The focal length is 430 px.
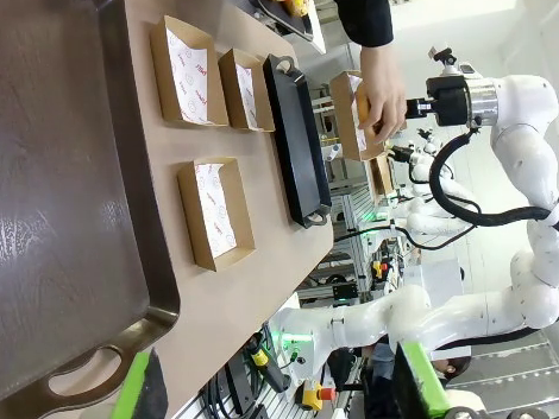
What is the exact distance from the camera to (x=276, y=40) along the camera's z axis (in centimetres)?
103.3

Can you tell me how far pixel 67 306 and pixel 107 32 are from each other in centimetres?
28.8

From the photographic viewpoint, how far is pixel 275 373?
95.4cm

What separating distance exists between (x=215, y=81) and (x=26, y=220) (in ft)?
1.338

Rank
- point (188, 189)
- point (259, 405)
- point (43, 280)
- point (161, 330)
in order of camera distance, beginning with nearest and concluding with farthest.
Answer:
point (43, 280)
point (161, 330)
point (188, 189)
point (259, 405)

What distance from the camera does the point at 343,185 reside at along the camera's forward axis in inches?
106.48

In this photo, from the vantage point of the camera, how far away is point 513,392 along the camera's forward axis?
3.652 m

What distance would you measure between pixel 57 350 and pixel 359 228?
2.368 meters

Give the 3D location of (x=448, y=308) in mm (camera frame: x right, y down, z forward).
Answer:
(403, 235, 954)

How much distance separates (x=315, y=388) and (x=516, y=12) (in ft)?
13.965

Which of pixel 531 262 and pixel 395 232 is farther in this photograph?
pixel 395 232

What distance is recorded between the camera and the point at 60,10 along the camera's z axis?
14.16 inches

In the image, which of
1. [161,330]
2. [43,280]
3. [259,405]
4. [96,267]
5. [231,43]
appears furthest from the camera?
[259,405]

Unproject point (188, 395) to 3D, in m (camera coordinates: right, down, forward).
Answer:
(-0.108, 0.218, 0.465)

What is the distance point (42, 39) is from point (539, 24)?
4.209 metres

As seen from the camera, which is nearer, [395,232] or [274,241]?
[274,241]

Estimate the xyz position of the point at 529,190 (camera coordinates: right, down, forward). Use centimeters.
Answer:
(43.7, -3.5, 66.6)

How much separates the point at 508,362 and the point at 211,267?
4.663 meters

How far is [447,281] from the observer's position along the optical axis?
2.561 m

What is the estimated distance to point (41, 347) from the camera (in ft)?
0.959

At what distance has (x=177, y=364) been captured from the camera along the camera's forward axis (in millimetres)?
458

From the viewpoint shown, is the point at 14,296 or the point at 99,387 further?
the point at 99,387

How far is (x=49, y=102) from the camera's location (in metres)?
0.342
